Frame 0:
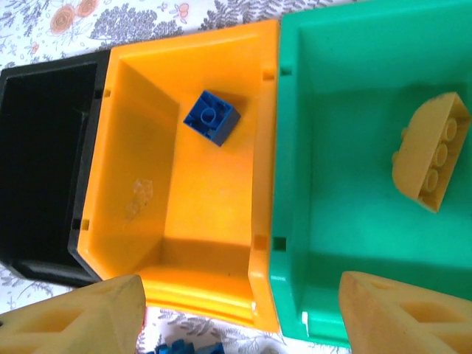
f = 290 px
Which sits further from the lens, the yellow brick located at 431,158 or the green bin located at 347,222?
the green bin
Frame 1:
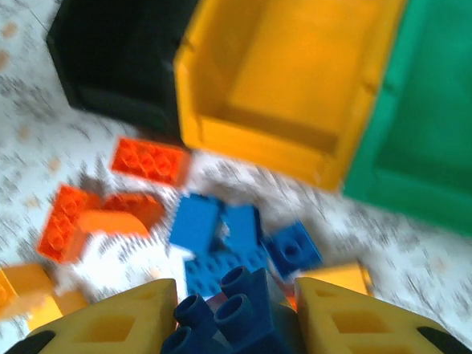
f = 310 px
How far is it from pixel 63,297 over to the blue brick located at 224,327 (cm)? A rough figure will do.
25 cm
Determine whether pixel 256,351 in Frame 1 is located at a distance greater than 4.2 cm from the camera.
yes
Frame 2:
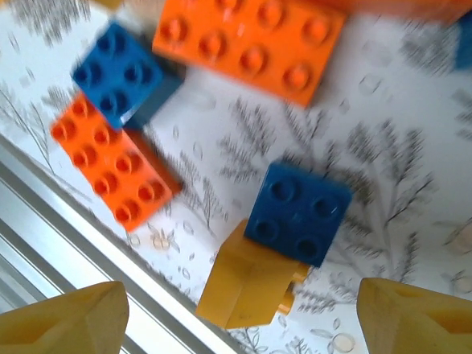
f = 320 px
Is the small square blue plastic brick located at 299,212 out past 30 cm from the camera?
no
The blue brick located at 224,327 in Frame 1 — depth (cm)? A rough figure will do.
7 cm
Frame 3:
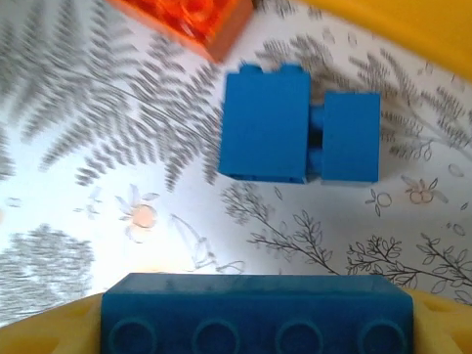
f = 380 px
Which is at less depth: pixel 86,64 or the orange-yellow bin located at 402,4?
the orange-yellow bin located at 402,4
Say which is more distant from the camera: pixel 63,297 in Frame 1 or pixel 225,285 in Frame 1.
pixel 63,297 in Frame 1
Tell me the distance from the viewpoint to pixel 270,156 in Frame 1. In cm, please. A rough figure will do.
22 cm
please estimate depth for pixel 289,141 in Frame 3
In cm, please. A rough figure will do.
13 cm
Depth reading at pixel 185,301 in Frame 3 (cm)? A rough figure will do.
7 cm
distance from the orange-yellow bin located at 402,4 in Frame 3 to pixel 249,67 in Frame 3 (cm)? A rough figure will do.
6 cm
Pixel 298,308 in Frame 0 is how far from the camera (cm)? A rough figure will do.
15 cm
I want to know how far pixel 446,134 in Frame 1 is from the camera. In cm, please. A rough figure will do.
23 cm
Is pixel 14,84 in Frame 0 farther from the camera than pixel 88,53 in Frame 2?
yes
